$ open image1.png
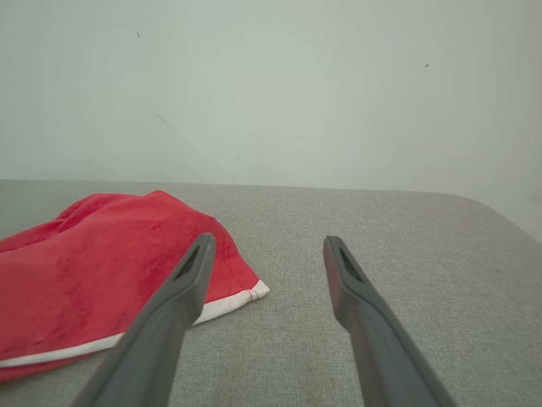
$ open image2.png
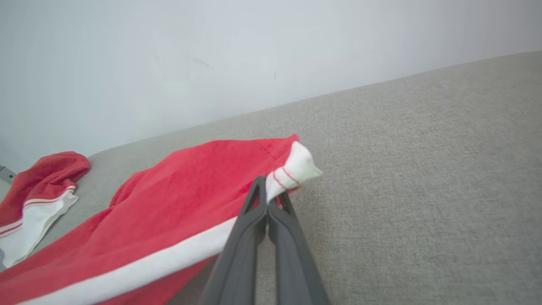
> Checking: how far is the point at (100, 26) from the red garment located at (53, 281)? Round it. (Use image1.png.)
~59 cm
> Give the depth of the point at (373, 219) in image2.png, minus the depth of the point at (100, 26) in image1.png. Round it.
-41 cm
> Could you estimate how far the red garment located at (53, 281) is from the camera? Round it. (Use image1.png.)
~18 cm
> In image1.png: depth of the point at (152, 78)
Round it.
~59 cm
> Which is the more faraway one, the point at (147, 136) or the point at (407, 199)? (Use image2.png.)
the point at (147, 136)
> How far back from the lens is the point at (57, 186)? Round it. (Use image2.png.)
~35 cm
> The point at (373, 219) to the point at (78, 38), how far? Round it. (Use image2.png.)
~77 cm
